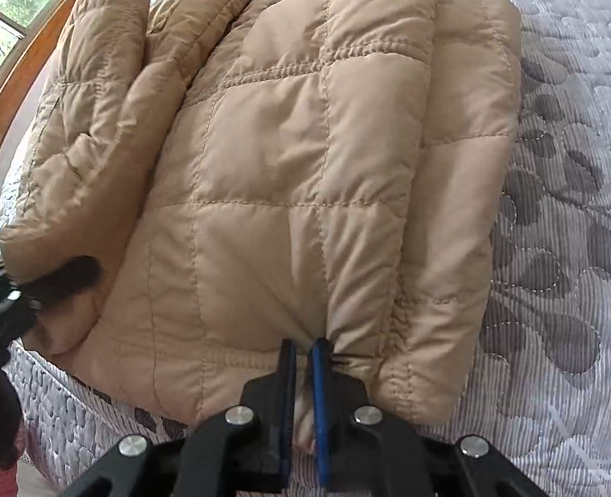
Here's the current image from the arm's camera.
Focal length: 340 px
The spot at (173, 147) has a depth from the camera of 155 millimetres.
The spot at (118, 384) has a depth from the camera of 147 millimetres.
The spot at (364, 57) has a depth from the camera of 114 millimetres.
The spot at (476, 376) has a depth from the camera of 108 millimetres.
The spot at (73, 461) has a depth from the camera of 190 millimetres.
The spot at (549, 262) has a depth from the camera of 107 millimetres.
